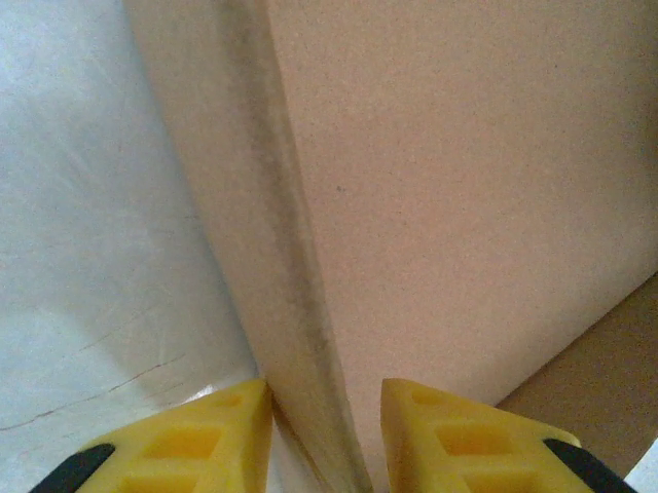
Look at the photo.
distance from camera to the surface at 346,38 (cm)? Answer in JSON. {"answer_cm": 9.9}
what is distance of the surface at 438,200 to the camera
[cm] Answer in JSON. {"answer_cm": 12.9}
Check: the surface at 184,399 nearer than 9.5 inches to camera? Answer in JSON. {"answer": true}
